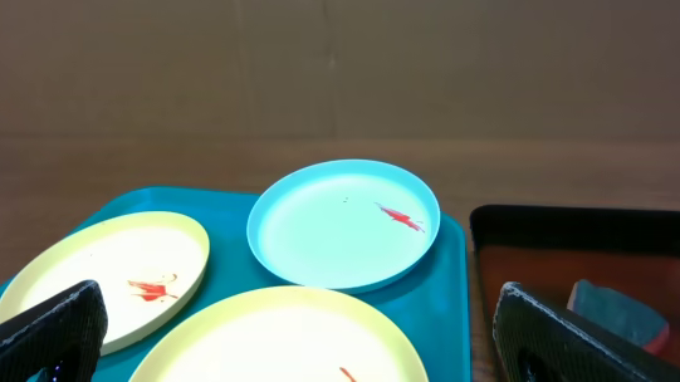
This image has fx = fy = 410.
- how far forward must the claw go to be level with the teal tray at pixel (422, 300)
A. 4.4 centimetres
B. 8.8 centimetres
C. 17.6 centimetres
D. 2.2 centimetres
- C
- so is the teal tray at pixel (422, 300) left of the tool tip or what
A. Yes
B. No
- B
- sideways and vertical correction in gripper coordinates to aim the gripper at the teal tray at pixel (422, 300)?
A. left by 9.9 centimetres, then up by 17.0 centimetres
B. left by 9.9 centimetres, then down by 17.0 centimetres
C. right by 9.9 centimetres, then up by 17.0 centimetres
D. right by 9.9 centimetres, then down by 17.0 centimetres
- D
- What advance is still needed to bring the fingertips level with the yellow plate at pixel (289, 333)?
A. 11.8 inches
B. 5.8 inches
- B
